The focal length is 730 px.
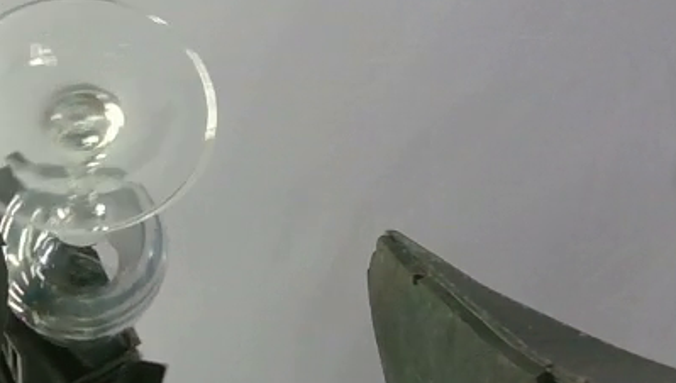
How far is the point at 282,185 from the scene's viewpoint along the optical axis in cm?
80.3

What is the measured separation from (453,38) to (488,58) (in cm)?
4.3

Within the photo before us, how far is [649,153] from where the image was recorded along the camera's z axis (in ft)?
2.678

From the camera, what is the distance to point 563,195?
0.813 metres

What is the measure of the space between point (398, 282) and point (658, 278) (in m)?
0.751

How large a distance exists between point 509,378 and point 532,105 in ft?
2.478

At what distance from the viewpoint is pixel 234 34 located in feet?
2.639

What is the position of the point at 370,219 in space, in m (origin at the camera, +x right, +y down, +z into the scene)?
(0.030, 0.029, 0.805)

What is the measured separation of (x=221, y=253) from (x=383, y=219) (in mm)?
178

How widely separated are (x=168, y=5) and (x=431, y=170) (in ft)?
1.118

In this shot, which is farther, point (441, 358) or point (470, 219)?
point (470, 219)

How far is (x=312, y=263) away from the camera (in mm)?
802

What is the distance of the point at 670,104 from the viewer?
0.818 metres

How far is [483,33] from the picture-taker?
814 millimetres

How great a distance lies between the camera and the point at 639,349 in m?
0.812

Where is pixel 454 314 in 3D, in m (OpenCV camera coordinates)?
(0.015, 0.017, 0.106)

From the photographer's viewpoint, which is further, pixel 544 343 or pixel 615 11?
pixel 615 11

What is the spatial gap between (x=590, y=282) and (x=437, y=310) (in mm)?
742

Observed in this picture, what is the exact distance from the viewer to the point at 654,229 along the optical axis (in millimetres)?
815

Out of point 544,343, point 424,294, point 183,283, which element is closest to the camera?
point 544,343

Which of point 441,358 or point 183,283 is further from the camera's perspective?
point 183,283

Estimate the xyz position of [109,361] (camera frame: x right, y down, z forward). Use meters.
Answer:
(-0.123, 0.092, 0.383)

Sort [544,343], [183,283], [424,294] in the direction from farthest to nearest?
[183,283] → [424,294] → [544,343]
